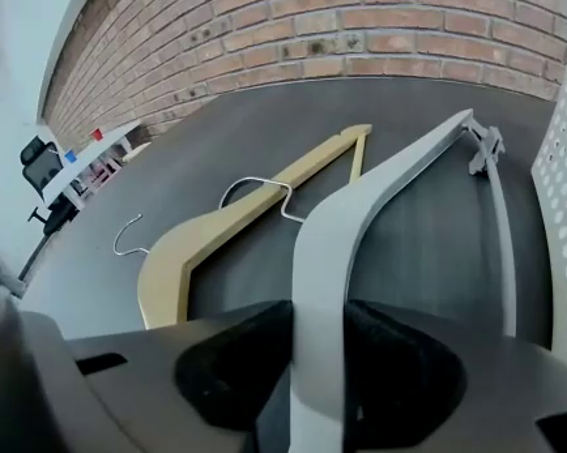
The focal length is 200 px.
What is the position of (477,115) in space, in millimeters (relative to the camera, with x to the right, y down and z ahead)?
(307, -176, 192)

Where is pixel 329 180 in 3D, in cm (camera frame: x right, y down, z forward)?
(4.4, -4.4, 18.4)

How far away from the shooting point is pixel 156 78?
2.127 feet

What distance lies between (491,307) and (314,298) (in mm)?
113

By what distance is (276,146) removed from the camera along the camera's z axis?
0.841 feet

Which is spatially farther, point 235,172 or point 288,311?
point 235,172

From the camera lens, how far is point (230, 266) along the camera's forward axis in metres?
0.156

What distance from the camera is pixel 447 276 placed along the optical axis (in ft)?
0.331

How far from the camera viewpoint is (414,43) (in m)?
0.277

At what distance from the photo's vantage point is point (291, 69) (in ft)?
1.506

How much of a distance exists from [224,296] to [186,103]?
2.820 feet

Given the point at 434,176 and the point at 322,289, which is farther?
the point at 434,176

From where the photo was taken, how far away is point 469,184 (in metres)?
0.132

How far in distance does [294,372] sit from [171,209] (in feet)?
0.723

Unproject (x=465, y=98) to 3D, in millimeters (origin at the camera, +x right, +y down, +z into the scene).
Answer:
(345, -246, 232)

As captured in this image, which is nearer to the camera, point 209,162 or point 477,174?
point 477,174

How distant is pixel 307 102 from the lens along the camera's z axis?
0.344m

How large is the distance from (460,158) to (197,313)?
0.292 metres

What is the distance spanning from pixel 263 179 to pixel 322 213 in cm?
10.6

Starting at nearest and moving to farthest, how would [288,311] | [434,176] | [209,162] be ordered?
[288,311] < [434,176] < [209,162]

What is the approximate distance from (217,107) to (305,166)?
17.79 inches

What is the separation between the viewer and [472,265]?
0.097m

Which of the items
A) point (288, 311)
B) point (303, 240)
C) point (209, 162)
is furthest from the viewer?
point (209, 162)
